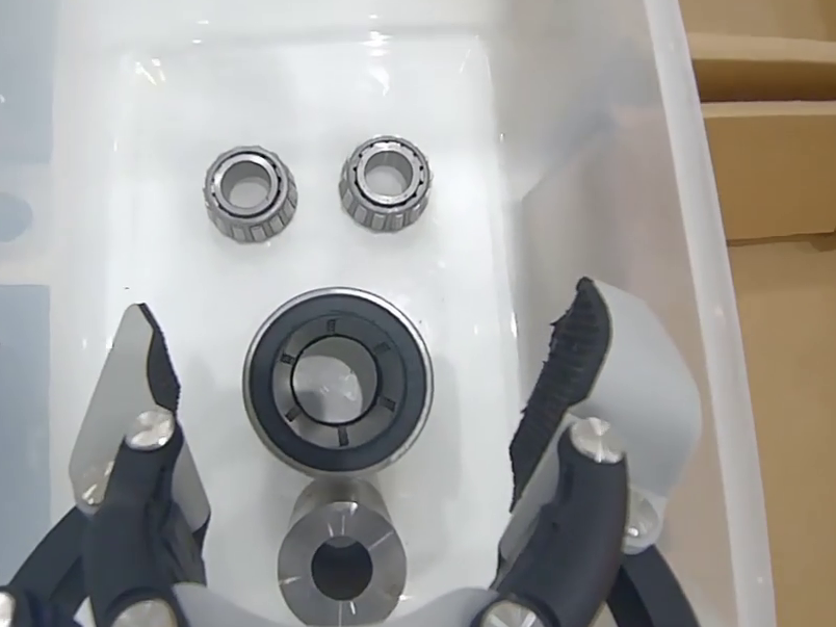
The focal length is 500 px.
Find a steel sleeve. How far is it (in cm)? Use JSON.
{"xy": [342, 566], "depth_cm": 14.4}
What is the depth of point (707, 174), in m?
0.115
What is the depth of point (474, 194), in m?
0.214
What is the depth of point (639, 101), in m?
0.129
